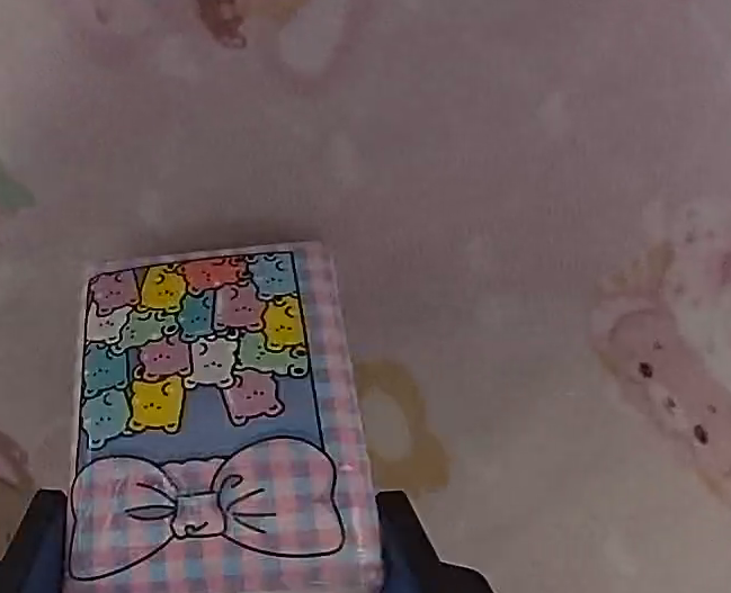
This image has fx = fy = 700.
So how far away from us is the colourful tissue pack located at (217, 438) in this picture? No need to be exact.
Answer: 113 millimeters
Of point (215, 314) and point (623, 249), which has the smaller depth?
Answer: point (215, 314)
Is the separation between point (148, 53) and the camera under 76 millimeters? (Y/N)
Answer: N
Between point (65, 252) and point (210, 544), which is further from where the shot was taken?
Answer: point (65, 252)
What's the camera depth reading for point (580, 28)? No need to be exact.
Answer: 116 millimeters
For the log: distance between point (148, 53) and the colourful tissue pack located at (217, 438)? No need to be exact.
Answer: 70 millimeters
